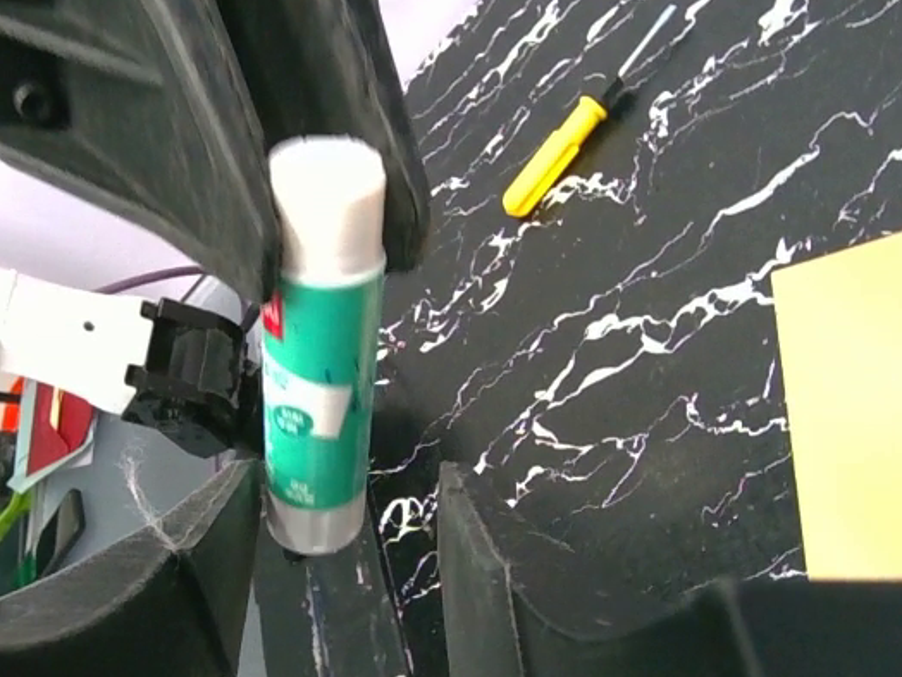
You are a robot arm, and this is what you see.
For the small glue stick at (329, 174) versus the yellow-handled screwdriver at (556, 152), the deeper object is the yellow-handled screwdriver.
